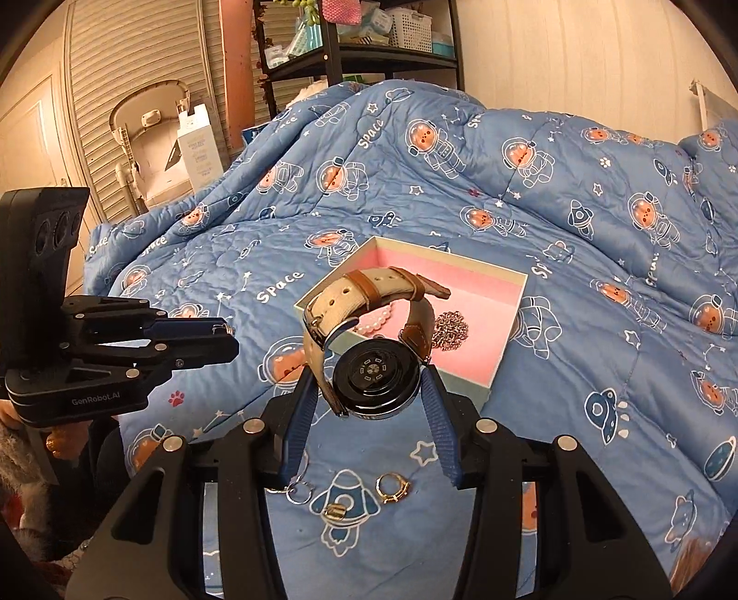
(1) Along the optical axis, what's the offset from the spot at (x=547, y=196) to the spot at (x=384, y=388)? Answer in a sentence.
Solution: I'd say -27.2 centimetres.
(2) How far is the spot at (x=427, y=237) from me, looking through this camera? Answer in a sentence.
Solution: I'd say 42.9 centimetres.
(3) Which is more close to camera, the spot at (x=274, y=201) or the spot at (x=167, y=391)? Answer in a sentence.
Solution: I'd say the spot at (x=167, y=391).
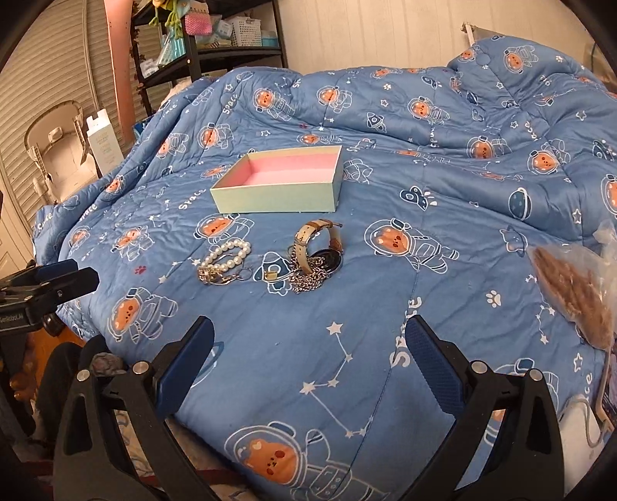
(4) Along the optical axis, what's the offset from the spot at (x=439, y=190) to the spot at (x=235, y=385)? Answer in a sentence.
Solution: I'd say -17.0 centimetres.
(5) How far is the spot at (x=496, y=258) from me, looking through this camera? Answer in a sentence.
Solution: I'd say 22.7 centimetres.
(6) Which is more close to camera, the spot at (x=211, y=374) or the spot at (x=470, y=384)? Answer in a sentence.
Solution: I'd say the spot at (x=470, y=384).
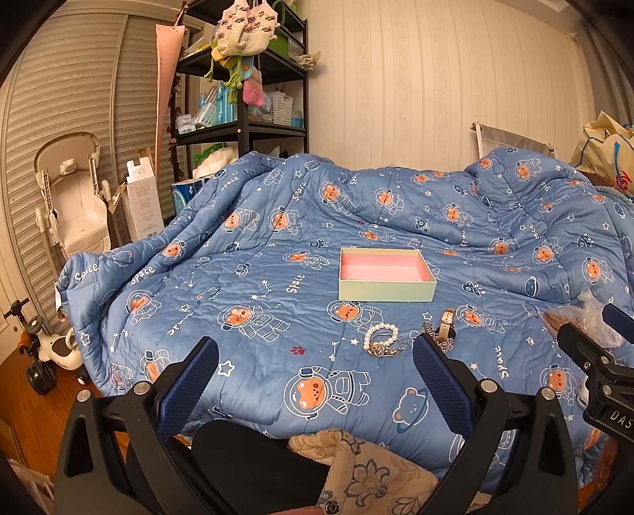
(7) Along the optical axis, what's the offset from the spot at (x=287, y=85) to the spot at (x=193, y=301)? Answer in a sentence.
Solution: I'd say -92.4 centimetres.
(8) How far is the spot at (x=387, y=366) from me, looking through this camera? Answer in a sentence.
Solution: I'd say 32.0 centimetres.
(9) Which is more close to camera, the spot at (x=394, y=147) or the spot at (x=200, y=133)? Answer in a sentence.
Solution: I'd say the spot at (x=200, y=133).
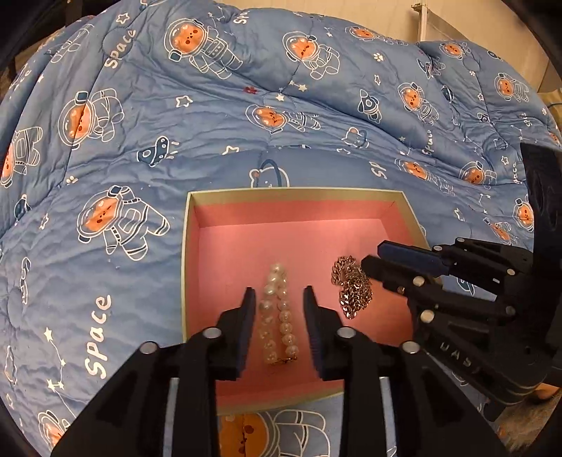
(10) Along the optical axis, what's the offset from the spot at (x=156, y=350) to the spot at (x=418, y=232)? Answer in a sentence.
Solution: I'd say 10.7 centimetres.
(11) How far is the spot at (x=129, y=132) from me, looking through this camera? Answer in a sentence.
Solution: I'd say 21.7 centimetres.
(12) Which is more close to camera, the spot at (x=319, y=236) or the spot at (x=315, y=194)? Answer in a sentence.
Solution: I'd say the spot at (x=315, y=194).
